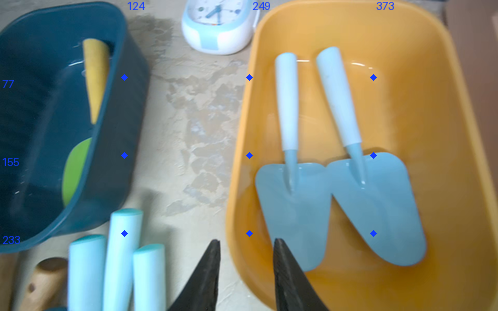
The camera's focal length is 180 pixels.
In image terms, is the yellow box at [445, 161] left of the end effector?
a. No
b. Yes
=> a
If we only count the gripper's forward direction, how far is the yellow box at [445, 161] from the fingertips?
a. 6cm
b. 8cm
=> a
